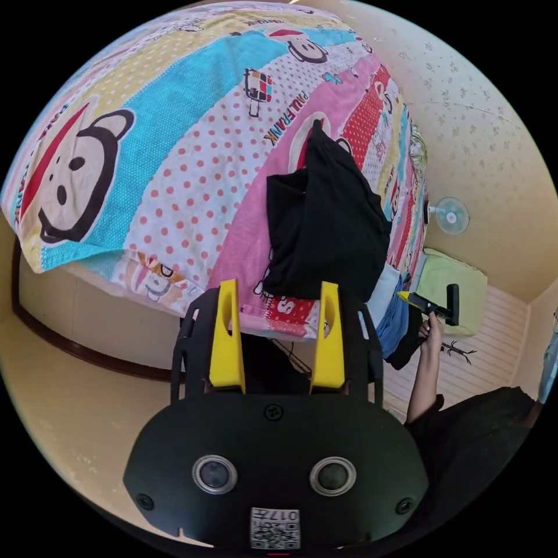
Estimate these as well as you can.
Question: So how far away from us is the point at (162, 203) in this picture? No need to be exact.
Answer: It's roughly 116 millimetres from the lens.

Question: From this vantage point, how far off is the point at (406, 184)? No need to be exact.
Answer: It's about 515 millimetres away.

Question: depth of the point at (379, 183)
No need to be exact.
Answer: The camera is 353 millimetres from the point at (379, 183).

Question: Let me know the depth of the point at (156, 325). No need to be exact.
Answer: About 607 millimetres from the camera.

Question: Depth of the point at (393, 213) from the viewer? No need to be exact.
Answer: Roughly 482 millimetres.

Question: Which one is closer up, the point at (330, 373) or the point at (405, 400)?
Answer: Closer: the point at (330, 373)

